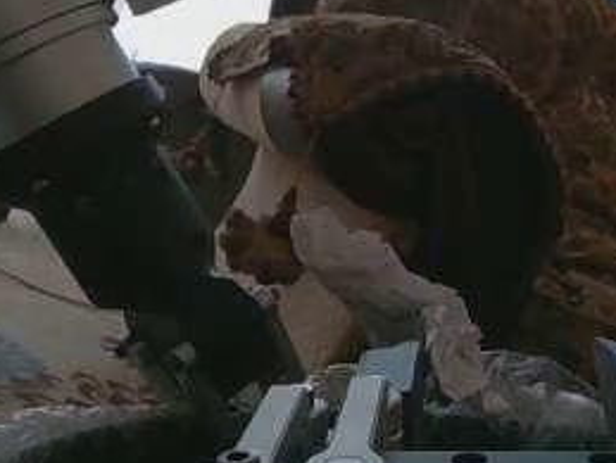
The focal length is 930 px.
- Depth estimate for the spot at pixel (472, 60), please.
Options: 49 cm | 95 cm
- 95 cm
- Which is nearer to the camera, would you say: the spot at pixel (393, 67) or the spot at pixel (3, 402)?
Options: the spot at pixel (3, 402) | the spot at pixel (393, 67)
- the spot at pixel (393, 67)
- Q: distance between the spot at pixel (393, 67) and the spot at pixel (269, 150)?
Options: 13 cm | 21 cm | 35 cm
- 35 cm
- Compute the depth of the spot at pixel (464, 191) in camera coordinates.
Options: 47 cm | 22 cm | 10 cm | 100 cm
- 100 cm
